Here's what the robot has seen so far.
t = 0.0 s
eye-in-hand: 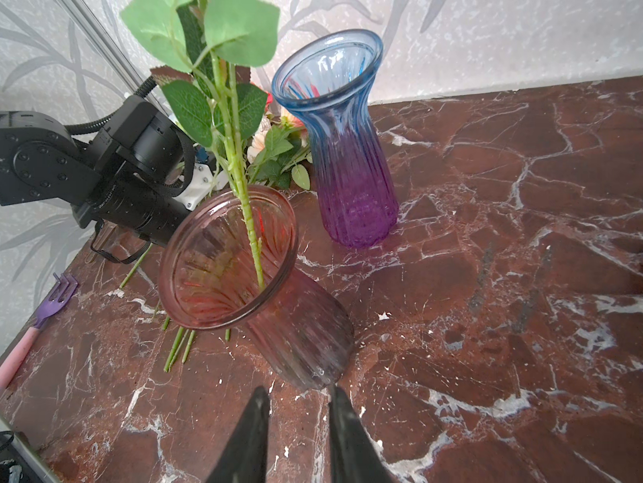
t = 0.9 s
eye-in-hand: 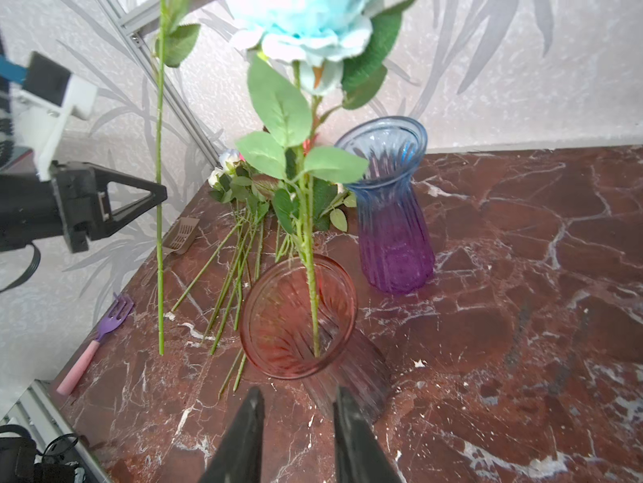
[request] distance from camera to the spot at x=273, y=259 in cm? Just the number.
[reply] 55.6
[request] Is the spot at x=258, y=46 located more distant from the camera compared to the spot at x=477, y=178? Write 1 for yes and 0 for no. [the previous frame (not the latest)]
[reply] 0
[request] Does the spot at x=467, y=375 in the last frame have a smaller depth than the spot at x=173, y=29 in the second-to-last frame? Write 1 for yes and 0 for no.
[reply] 0
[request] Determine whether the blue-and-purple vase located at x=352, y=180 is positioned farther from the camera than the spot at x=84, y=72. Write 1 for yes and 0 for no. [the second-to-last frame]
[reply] 0
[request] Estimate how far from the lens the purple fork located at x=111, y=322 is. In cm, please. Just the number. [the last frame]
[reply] 58.5
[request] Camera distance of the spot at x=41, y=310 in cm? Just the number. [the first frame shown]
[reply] 50.7
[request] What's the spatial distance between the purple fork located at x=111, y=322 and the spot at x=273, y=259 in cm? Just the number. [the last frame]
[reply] 41.4
